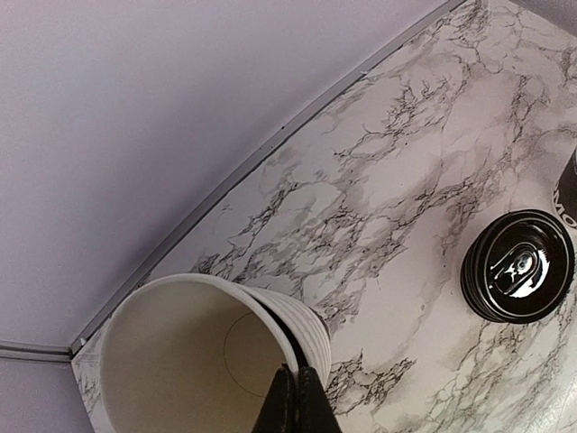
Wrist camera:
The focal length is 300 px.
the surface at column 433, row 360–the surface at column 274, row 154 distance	33 cm
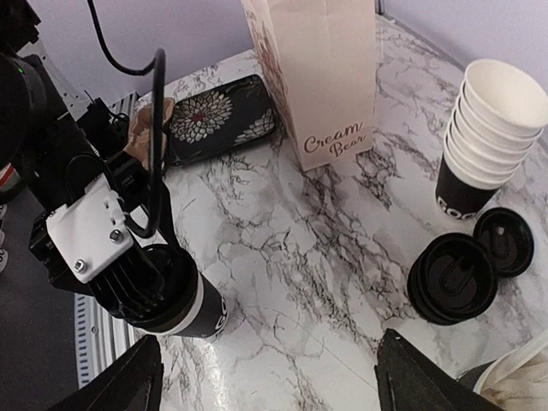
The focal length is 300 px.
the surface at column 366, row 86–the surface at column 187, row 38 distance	53 cm
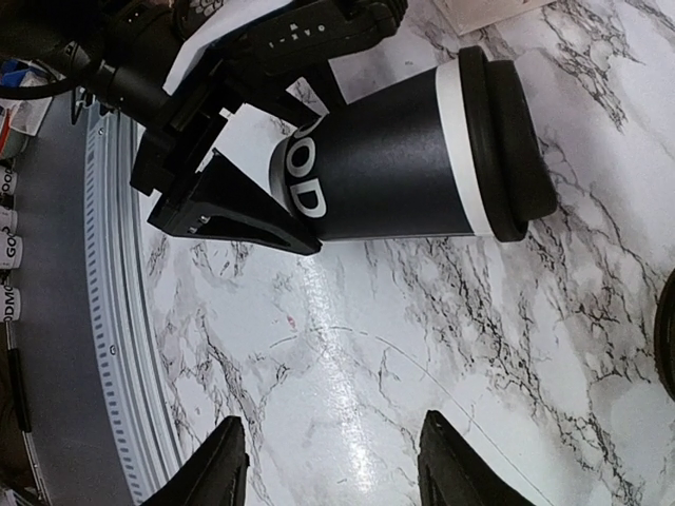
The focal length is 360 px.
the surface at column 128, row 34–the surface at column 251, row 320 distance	19 cm
